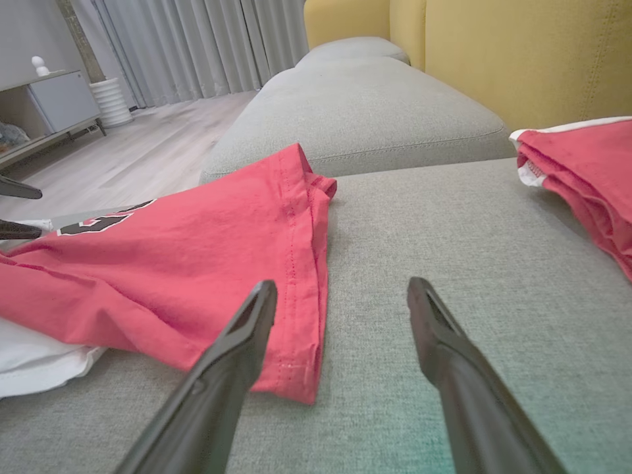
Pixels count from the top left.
1. From where this photo was taken, how far away is point column 152, row 179?
around 1633mm
2. From where this photo was taken, how far away is point column 546, row 119?
around 480mm
3. From where this photo was taken, how far away is point column 117, row 451?
around 127mm
4. From where this photo was taken, how far away is point column 138, row 36?
around 3312mm
5. From where this photo was taken, how far away is point column 386, row 238?
around 217mm
6. From where this photo was taken, how far away is point column 145, row 52?
around 3382mm
7. How much is the distance from point column 152, row 179 to point column 117, row 451?
around 1701mm
8. how far away is point column 345, row 357 from the camera in this shot
around 144mm
